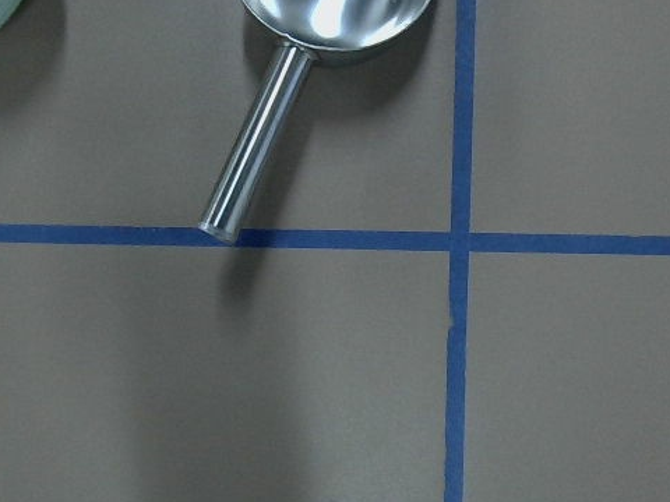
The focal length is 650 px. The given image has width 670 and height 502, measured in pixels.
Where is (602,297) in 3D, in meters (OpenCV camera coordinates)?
(0.137, 0.024, 0.334)

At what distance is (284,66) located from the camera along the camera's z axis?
28.9 centimetres

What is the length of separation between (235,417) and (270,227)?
101 mm

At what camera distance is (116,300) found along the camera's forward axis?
1.113 ft

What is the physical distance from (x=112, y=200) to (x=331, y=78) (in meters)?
0.132

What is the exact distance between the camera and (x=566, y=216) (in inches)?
13.11

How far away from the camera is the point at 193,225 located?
1.107 ft

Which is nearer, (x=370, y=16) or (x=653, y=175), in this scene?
(x=370, y=16)

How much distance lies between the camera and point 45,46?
0.336m

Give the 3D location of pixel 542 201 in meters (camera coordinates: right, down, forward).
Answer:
(0.106, -0.026, 0.333)

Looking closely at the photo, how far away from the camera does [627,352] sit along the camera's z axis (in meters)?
0.334

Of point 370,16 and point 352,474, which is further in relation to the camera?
point 352,474

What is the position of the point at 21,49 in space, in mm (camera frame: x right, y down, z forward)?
(-166, -107, 337)

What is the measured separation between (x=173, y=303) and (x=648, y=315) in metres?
0.245

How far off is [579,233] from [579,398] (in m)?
0.085

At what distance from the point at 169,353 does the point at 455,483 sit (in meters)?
0.164

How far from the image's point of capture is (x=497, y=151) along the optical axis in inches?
13.11

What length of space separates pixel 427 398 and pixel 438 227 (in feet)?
0.290

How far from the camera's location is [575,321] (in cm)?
33.4

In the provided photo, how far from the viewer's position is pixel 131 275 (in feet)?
1.111
